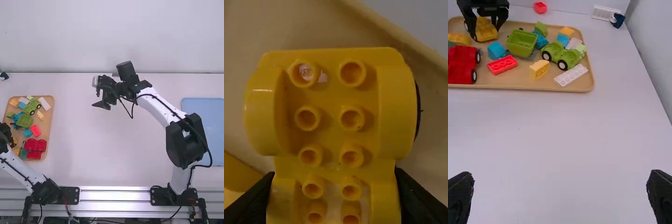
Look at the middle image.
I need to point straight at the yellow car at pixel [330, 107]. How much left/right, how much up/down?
0.2 cm to the left, then 4.6 cm up
